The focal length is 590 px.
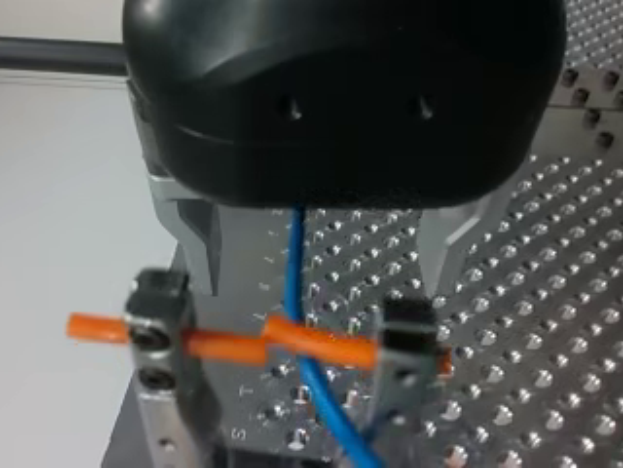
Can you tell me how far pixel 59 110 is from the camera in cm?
173.2

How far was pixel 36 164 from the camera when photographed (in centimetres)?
152.8

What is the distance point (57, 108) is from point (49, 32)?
0.713ft

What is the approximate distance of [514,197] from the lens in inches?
13.90

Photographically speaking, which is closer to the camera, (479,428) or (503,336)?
(479,428)

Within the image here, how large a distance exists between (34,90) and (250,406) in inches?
72.88

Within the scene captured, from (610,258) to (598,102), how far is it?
0.172 meters

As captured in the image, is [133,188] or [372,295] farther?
[133,188]

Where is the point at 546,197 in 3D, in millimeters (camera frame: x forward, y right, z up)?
(357, 137, 21)

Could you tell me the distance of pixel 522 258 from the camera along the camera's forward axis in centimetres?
31.4

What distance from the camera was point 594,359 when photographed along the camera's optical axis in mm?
266

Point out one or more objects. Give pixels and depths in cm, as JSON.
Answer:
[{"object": "orange rod", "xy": [318, 342], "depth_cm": 6.3}]

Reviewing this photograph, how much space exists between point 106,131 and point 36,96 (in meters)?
0.317

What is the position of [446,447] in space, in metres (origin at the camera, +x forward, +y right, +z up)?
(0.230, 0.052, -0.082)

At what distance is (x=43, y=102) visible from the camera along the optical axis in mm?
1766

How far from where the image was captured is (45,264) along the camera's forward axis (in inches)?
49.08

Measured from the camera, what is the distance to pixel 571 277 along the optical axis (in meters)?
0.305

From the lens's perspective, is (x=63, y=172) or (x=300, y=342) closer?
(x=300, y=342)
